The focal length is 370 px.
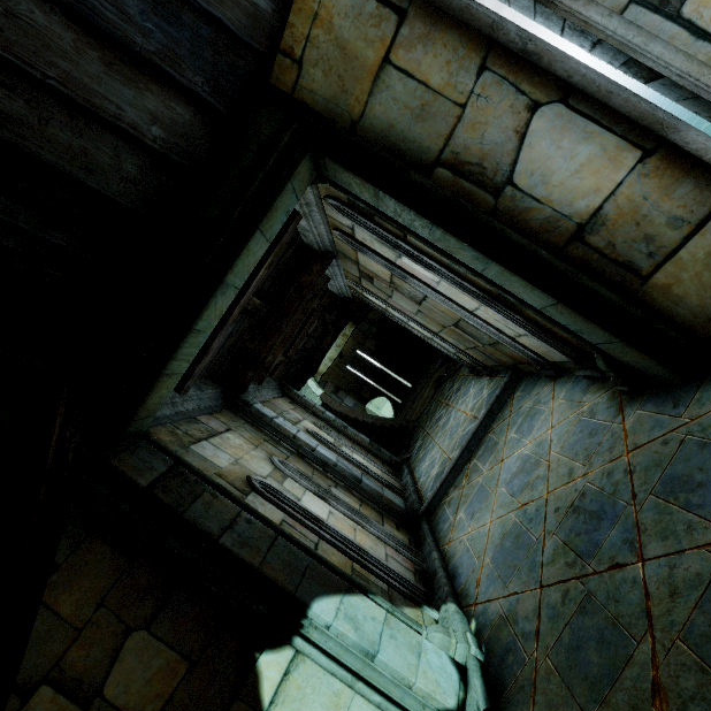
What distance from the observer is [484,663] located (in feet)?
10.2

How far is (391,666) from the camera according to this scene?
280 centimetres

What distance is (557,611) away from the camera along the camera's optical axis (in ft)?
9.04

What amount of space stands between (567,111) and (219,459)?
4514mm

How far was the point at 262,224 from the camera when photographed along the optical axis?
123 inches

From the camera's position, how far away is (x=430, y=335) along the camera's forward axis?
8.07 metres

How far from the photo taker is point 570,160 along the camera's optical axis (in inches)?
102

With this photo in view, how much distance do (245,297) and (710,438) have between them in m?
4.75

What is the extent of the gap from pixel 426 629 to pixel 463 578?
108 cm

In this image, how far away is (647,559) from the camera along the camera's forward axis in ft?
7.75

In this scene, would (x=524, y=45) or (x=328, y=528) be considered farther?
(x=328, y=528)

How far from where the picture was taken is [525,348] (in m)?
4.88

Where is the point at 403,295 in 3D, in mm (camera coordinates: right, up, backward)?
(831, 1051, -6427)

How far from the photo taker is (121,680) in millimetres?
2544

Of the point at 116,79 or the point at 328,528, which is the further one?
the point at 328,528

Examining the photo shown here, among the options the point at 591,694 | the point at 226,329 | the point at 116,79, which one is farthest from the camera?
the point at 226,329

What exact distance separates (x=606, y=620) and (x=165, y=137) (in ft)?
14.1

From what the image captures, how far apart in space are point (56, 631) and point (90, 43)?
3.61 meters

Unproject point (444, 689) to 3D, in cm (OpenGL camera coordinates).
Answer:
(69, -258, -283)

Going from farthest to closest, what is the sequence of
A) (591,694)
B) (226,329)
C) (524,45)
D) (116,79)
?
(226,329) → (524,45) → (591,694) → (116,79)

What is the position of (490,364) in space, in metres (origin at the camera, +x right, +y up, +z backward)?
(2.68, -0.18, -7.28)

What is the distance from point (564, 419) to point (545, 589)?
75.7 inches
